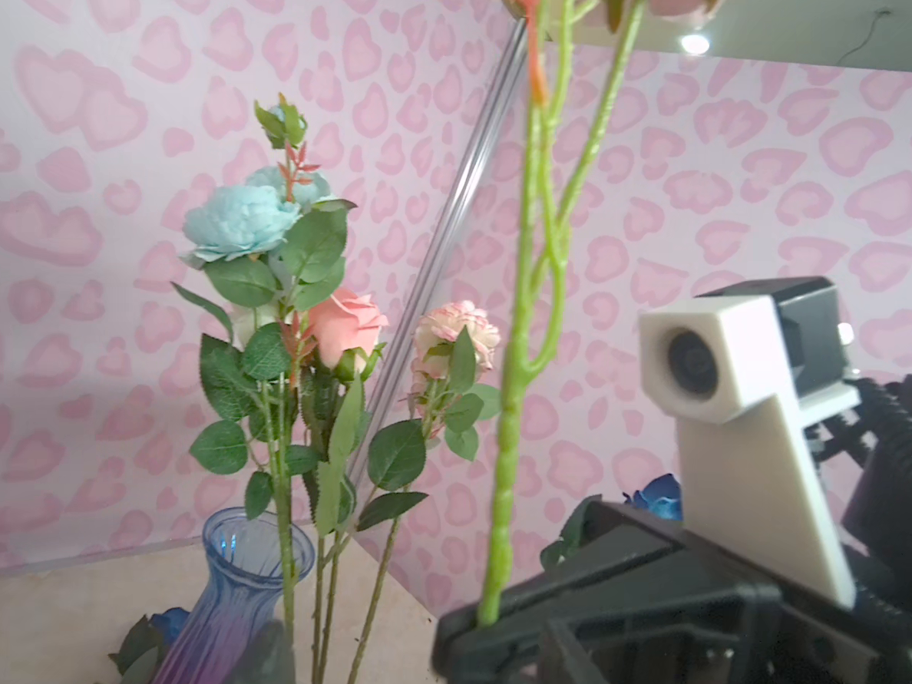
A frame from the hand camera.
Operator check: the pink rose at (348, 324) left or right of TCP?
left
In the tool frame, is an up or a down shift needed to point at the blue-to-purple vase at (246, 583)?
down
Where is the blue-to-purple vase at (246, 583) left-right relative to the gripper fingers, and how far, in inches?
4.9 in to the left
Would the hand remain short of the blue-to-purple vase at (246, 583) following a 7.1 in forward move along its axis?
yes
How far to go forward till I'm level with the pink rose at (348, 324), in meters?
0.262 m
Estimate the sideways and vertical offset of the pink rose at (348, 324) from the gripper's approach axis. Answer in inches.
1.5 in to the left, 2.1 in down
